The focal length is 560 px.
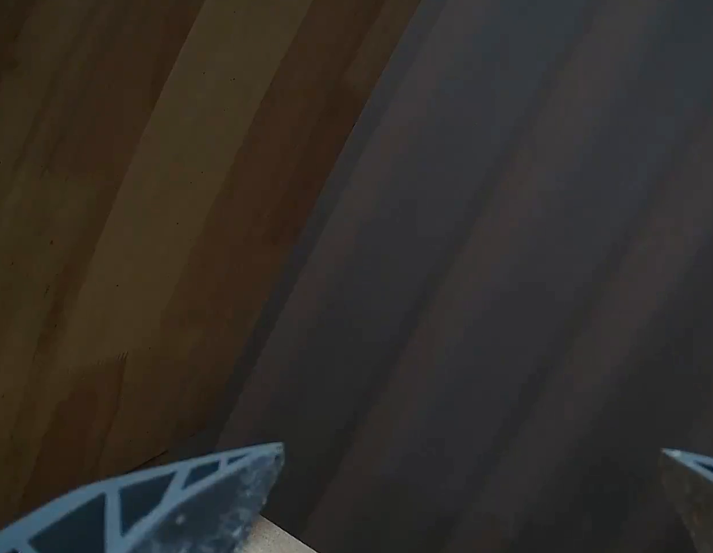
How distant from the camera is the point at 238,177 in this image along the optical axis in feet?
1.060

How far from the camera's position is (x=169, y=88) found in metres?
0.241

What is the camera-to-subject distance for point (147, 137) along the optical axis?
0.247 metres

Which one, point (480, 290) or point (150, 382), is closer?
point (150, 382)

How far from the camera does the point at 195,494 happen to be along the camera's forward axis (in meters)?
0.083

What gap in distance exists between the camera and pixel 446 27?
860 mm

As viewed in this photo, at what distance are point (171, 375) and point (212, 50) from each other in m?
0.218

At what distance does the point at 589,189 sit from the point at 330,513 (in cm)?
68.8

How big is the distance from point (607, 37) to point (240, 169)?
0.705m

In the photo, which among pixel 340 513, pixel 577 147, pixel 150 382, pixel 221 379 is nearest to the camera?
pixel 150 382

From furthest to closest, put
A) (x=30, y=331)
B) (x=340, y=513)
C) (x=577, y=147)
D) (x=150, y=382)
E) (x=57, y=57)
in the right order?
(x=340, y=513)
(x=577, y=147)
(x=150, y=382)
(x=30, y=331)
(x=57, y=57)

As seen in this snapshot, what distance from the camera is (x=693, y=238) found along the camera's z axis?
75.4 cm

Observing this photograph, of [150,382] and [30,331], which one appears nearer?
[30,331]

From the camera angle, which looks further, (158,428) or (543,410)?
(543,410)

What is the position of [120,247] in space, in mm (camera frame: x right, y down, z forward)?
(-110, -13, 272)

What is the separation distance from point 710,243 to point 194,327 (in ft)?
2.405

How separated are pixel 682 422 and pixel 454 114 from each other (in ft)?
1.964

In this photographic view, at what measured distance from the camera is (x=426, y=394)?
88.8cm

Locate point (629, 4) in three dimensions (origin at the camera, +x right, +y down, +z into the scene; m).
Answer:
(0.401, -0.421, 0.771)

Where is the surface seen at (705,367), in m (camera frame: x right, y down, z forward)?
(0.522, 0.138, 0.754)

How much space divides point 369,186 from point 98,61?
2.315 feet

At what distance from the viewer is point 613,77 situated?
30.79 inches

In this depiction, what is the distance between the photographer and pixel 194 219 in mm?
311
